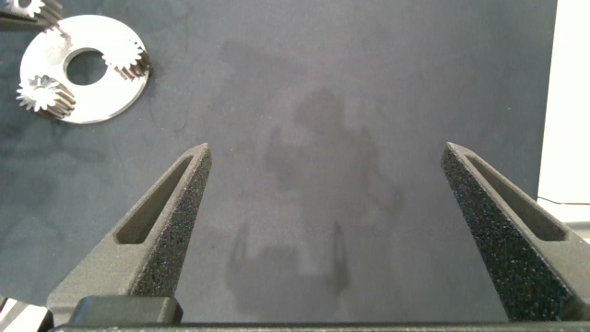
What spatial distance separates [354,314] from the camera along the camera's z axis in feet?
1.064

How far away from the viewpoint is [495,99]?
400mm

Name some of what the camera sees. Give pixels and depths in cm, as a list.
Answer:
- disc (92,97): 34.6 cm

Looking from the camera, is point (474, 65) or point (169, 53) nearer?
point (169, 53)

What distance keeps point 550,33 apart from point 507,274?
0.517m

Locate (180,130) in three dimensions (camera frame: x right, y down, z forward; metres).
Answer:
(-0.140, -0.042, 0.352)

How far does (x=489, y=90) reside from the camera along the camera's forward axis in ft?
1.320

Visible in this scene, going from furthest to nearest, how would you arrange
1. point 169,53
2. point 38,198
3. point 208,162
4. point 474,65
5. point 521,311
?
point 474,65
point 169,53
point 38,198
point 208,162
point 521,311

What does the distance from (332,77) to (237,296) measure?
284 millimetres

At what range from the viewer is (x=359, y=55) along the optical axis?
39.6 centimetres

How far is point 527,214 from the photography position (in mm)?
87

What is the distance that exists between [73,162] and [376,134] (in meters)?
0.354

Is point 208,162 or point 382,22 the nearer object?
point 208,162

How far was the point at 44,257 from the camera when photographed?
310 millimetres

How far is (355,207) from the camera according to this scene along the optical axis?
0.350 metres

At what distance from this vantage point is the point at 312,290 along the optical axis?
1.070 feet

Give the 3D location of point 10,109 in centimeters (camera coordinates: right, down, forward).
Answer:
(-32.9, -6.5, 34.0)

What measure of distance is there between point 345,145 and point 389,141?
5.7cm
